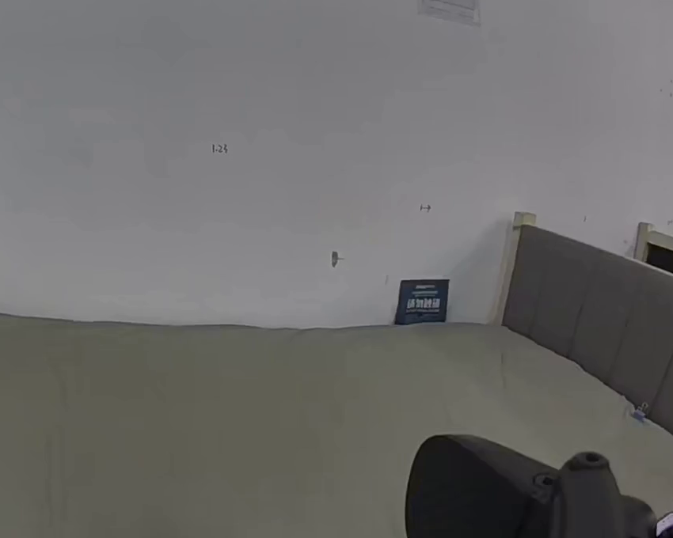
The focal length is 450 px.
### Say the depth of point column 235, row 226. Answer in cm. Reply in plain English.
In camera coordinates, point column 235, row 226 has a depth of 114.8 centimeters.

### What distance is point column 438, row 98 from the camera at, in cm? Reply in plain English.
Looking through the camera, point column 438, row 98 is about 125.8 centimeters away.

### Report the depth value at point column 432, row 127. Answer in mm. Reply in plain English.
From the viewpoint of this photo, point column 432, row 127 is 1274 millimeters away.

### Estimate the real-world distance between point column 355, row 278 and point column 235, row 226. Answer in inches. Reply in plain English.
Point column 235, row 226 lies at a distance from point column 355, row 278 of about 15.1 inches.

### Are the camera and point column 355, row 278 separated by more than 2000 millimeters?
No

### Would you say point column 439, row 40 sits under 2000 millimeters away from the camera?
Yes

